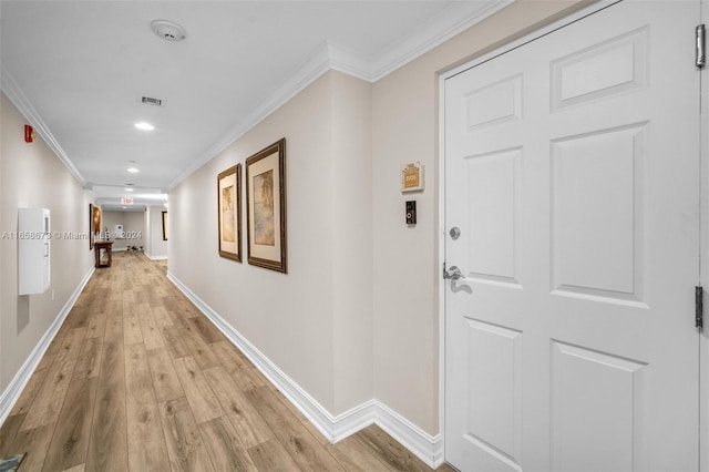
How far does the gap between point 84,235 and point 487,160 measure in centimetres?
850

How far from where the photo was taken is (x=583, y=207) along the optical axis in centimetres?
124

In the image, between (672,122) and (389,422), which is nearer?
(672,122)

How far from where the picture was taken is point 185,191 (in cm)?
589

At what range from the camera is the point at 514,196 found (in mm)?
1444

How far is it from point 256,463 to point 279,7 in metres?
2.36

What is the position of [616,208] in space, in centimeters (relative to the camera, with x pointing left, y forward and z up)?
(-92, 116, 10)

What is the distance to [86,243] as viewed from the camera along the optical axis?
24.8ft

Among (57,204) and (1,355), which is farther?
(57,204)

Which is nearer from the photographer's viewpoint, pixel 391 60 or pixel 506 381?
pixel 506 381

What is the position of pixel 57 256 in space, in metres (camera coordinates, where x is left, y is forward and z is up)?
(3.77, 4.16, -0.26)

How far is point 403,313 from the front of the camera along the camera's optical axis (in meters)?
1.94

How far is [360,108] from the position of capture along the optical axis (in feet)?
6.81

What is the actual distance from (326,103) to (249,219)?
1.54 metres

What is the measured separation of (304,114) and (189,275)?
14.9 feet

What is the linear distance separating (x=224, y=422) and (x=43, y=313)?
9.07 feet

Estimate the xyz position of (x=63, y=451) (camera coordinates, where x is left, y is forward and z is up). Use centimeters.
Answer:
(165, 186, -122)

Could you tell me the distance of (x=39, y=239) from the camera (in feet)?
9.00

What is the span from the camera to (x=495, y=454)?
1.55m

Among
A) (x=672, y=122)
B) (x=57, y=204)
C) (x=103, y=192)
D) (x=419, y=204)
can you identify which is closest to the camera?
(x=672, y=122)

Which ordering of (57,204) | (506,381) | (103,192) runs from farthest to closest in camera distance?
(103,192) > (57,204) > (506,381)

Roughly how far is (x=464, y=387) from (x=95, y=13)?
2.61 meters

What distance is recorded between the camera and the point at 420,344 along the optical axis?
1846 mm
